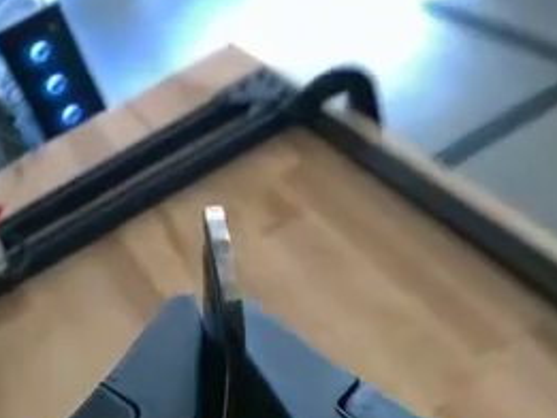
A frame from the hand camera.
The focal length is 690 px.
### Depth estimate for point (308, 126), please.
~61.6 cm

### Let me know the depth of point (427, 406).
~40.4 cm

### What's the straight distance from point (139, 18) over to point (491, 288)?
~266.2 cm

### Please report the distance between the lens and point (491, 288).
~45.4 cm

